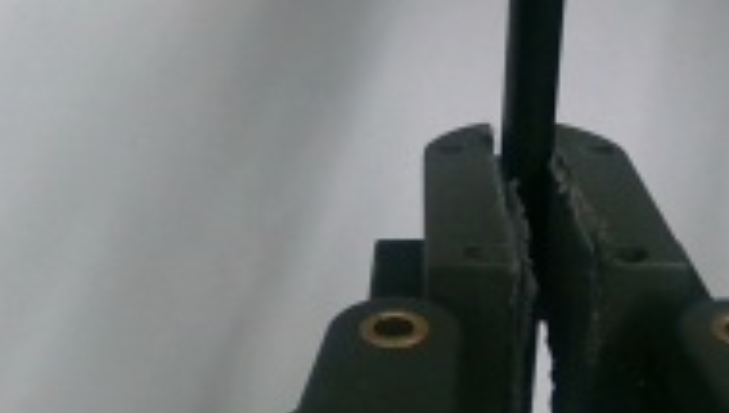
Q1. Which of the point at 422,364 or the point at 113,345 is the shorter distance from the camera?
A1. the point at 422,364

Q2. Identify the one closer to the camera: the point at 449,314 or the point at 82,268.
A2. the point at 449,314

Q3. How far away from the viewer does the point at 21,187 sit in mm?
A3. about 206 millimeters

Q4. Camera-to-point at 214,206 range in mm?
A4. about 202 millimeters

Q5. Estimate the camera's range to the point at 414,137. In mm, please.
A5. about 208 millimeters

